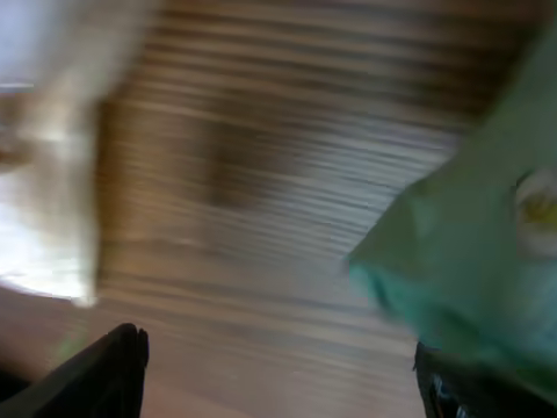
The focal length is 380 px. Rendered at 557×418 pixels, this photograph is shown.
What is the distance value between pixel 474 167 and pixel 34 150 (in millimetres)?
94

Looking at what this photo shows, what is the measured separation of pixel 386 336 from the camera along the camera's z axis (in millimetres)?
123

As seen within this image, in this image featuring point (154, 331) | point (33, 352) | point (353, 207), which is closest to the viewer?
point (353, 207)

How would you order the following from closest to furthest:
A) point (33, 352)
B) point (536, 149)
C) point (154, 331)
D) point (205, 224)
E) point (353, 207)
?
point (536, 149) → point (353, 207) → point (205, 224) → point (154, 331) → point (33, 352)

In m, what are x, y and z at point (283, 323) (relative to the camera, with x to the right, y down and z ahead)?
(0.002, 0.042, 0.137)

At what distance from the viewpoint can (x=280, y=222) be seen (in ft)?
0.355

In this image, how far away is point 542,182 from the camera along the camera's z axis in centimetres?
7.5

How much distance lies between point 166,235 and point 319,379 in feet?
0.278

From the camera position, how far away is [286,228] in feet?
0.358

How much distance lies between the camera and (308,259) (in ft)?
0.372

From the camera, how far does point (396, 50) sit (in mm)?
71

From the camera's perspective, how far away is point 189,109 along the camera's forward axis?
96mm

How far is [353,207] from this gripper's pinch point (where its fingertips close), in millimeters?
39

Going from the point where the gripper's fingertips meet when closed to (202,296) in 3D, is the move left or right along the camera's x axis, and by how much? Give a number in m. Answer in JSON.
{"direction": "left", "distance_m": 0.032}

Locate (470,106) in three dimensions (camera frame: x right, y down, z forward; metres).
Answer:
(0.038, -0.020, 0.073)

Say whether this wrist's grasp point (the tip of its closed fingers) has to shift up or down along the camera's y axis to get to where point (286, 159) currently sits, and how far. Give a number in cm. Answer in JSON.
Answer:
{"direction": "up", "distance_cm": 4.7}

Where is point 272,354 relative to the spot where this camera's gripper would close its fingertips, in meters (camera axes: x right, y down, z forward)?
(-0.005, 0.025, 0.058)

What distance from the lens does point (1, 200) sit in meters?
0.087

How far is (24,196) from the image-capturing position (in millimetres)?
88

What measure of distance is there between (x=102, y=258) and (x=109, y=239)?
0.047ft

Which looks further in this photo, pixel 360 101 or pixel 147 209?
pixel 147 209

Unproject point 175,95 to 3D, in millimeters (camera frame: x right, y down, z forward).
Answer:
(-26, -28, 95)

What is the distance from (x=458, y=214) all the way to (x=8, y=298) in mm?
232

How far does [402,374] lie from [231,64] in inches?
4.59

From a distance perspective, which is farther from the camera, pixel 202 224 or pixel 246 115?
pixel 202 224

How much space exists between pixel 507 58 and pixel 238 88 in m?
0.055

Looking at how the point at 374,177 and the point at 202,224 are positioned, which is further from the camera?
the point at 202,224
